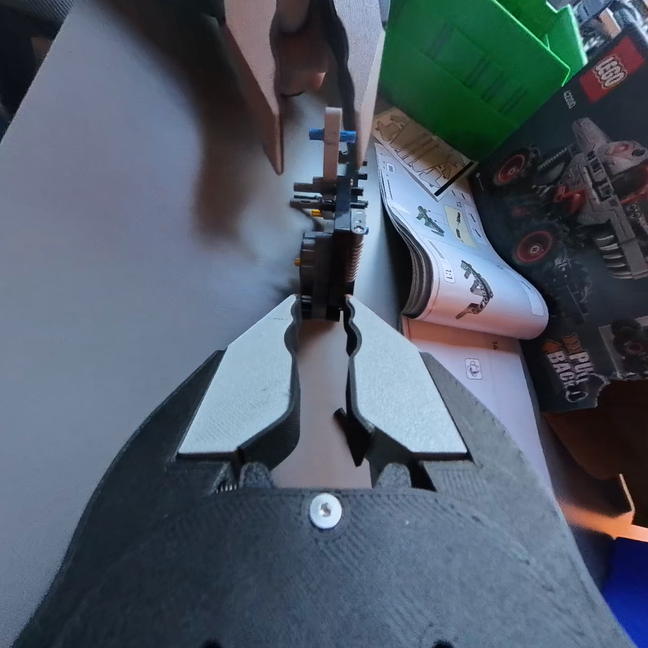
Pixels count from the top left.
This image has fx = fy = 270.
The nearer to the camera, of the point at (x=537, y=170) and the point at (x=231, y=358), is the point at (x=231, y=358).
The nearer to the camera, of the point at (x=470, y=218) and the point at (x=367, y=99), is the point at (x=367, y=99).
The nearer to the camera, of the point at (x=266, y=406) and the point at (x=11, y=490), is the point at (x=266, y=406).
The segment joining the point at (x=317, y=213) and the point at (x=231, y=358) has a length of 147 mm.
Looking through the camera, the point at (x=317, y=213) is about 202 mm away.
